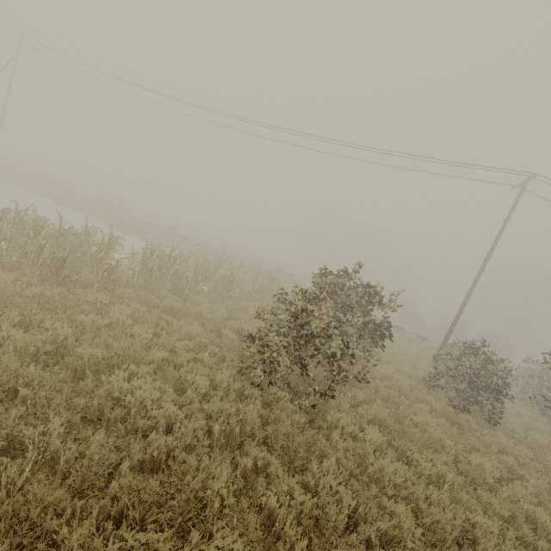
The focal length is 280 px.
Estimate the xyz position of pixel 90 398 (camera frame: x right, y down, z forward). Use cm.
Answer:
(-299, 199, 446)

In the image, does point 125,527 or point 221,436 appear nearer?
point 125,527

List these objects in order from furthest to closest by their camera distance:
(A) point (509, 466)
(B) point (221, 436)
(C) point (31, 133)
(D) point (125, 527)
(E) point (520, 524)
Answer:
1. (C) point (31, 133)
2. (A) point (509, 466)
3. (E) point (520, 524)
4. (B) point (221, 436)
5. (D) point (125, 527)

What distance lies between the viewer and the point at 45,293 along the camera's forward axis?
644 centimetres

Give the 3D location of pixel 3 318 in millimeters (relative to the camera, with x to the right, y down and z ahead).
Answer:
(-5189, 828, 5246)

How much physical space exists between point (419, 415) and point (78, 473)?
8510 millimetres

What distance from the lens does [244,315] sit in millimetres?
11625

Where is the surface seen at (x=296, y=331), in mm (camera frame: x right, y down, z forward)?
(498, 1332, 6508)

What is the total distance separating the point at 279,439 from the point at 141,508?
2461 millimetres

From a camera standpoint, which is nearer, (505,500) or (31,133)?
(505,500)

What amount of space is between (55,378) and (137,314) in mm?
3428

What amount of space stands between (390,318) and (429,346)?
11.1 meters

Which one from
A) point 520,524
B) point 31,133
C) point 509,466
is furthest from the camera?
point 31,133

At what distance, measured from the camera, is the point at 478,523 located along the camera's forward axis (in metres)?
4.75

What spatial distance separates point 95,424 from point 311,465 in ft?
11.6

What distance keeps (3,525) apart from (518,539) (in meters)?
8.21

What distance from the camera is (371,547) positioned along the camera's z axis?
383 centimetres

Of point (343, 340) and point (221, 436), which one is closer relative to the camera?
point (221, 436)

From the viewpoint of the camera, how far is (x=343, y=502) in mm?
4094
